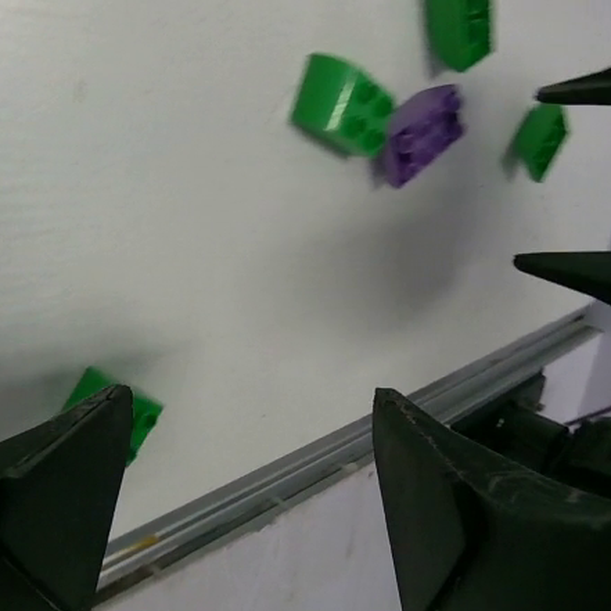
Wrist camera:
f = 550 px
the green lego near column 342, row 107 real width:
3.4 cm
